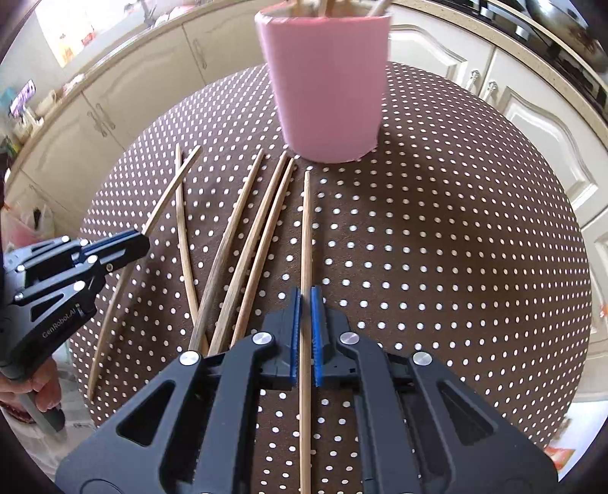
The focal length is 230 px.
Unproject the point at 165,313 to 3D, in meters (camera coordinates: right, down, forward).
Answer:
(-0.089, 0.050, 0.124)

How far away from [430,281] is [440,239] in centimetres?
2.9

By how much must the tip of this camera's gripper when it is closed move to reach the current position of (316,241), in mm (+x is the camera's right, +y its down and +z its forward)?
(6, -33, 7)

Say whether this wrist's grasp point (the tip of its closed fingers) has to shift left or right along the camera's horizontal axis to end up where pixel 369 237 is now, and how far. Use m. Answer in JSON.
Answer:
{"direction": "right", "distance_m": 0.036}

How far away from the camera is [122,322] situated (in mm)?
122

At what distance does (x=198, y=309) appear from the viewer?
11.9cm

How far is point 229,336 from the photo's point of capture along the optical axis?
0.379ft

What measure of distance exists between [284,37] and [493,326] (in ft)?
0.65

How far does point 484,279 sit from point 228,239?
0.16 metres

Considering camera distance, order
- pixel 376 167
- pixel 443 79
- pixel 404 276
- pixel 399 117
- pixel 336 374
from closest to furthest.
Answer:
pixel 336 374
pixel 404 276
pixel 376 167
pixel 399 117
pixel 443 79

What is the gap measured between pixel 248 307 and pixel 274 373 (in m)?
0.06

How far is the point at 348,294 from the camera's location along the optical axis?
0.12m

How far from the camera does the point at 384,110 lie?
0.18 meters

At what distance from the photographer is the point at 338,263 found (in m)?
0.13

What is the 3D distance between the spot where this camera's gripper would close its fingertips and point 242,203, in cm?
7.4

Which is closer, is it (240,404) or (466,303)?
(240,404)

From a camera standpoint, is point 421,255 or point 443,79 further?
point 443,79

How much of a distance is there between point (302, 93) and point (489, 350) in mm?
187

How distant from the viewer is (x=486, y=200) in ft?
0.45

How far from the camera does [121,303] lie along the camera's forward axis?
0.13m

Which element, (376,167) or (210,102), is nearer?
(376,167)

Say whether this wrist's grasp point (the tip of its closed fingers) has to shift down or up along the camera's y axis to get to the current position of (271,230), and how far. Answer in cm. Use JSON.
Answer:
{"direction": "up", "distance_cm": 3.9}

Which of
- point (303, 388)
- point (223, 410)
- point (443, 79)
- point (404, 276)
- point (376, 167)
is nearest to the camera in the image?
point (223, 410)

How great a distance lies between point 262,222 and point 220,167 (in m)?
0.07

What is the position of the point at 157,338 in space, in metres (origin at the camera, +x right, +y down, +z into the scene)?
(-0.094, 0.066, 0.117)

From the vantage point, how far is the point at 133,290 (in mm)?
132

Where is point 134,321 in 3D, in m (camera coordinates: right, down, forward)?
(-0.118, 0.060, 0.122)
